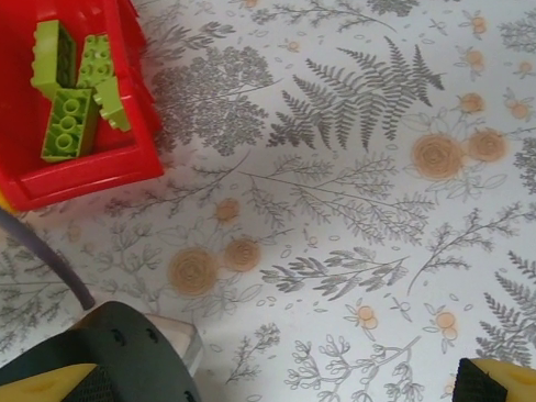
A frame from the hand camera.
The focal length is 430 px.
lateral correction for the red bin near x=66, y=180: Left
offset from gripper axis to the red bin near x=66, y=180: 16.0 cm to the left and 4.0 cm down
